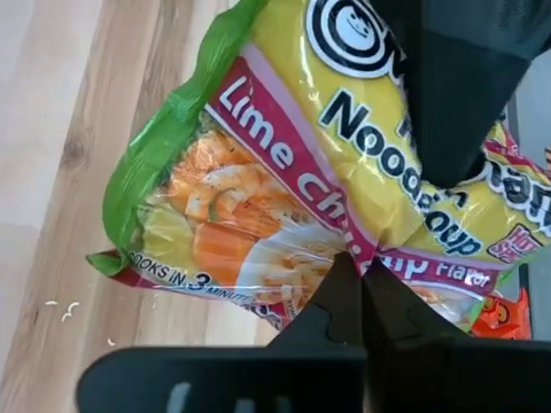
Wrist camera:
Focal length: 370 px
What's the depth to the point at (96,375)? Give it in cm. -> 3.7 cm
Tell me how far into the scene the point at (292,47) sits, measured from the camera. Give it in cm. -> 8.7 cm
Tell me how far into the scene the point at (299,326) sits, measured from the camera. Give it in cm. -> 6.4 cm
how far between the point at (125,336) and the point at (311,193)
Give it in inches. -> 10.2 in
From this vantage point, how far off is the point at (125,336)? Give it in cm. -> 30.0 cm
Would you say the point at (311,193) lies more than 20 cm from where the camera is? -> Nope
